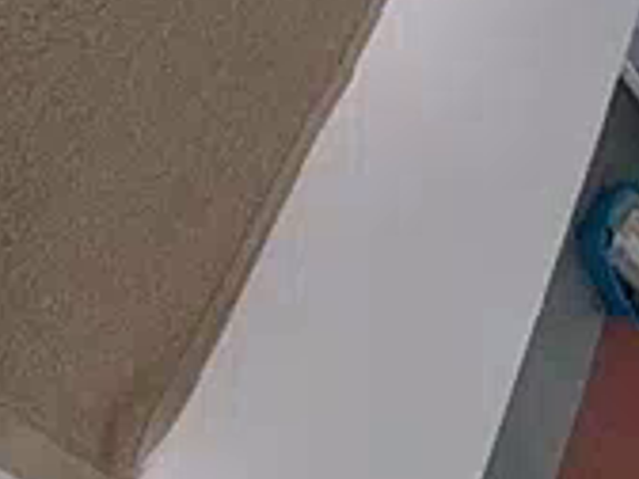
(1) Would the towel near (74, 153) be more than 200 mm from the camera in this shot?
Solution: yes
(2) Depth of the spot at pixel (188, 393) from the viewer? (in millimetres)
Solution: about 308 mm
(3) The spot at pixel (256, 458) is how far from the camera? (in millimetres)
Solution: about 343 mm
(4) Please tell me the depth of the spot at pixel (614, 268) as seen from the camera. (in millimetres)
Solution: about 2063 mm
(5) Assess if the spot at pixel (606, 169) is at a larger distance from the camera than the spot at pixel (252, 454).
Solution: yes
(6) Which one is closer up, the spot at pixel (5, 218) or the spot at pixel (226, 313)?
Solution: the spot at pixel (5, 218)
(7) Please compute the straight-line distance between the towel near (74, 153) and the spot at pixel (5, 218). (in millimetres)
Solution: about 34 mm
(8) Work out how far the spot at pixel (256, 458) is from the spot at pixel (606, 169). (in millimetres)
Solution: about 1972 mm
